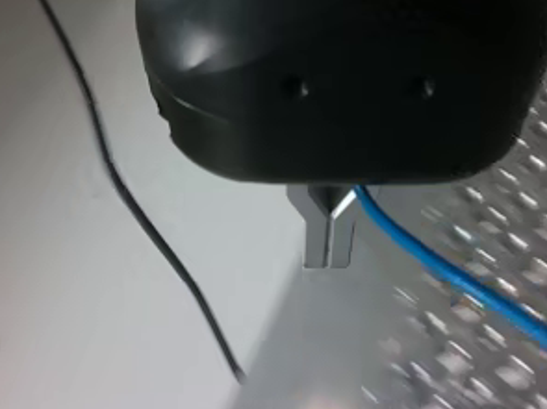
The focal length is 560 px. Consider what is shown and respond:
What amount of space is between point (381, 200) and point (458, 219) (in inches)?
1.36

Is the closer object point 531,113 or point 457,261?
point 457,261

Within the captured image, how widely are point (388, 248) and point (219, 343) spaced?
8.0 cm

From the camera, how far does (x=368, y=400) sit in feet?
0.634

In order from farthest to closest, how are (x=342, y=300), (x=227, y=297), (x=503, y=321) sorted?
1. (x=227, y=297)
2. (x=342, y=300)
3. (x=503, y=321)

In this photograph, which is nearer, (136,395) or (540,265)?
(540,265)

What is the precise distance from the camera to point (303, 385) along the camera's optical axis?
204 millimetres

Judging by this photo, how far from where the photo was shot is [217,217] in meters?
0.275

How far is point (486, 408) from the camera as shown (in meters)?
0.180

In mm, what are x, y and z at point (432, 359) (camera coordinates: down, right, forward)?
(55, 56, 195)

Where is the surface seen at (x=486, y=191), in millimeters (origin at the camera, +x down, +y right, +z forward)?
(-5, 88, 230)

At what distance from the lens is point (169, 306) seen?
256 millimetres

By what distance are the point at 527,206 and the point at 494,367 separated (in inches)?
2.71

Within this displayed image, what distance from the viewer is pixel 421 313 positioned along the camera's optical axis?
207mm

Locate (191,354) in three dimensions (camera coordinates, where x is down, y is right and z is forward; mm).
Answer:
(63, -34, 235)

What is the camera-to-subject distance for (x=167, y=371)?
0.772 feet

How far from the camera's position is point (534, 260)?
0.676 feet

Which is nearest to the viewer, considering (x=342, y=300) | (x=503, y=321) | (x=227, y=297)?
(x=503, y=321)

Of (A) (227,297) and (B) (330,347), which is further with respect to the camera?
(A) (227,297)

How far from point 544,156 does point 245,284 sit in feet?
0.446

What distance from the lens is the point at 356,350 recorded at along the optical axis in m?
0.206

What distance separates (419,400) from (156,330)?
12.0 centimetres
